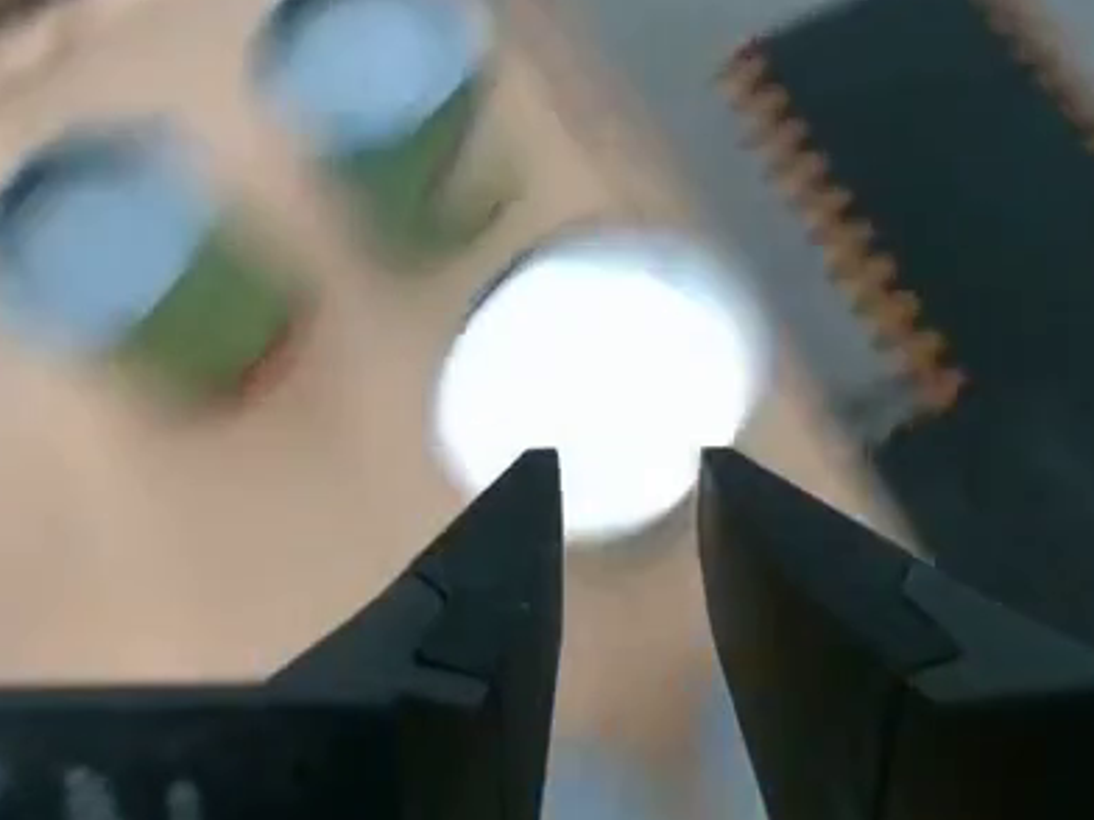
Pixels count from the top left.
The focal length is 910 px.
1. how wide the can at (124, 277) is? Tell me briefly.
Just about 57 millimetres.
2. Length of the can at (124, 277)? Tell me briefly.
Estimated 84 millimetres.
